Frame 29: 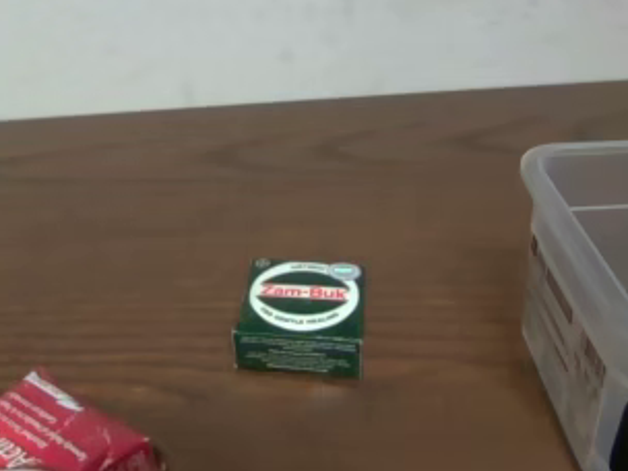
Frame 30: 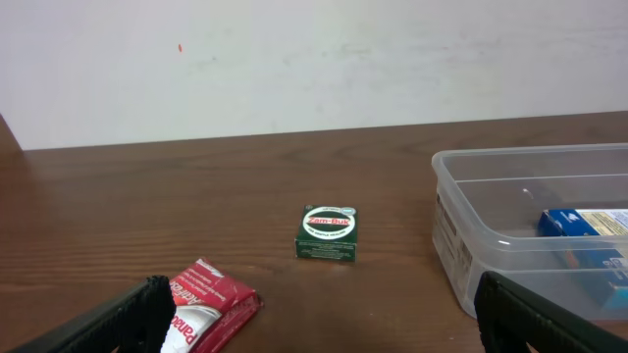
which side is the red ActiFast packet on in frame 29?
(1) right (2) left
2
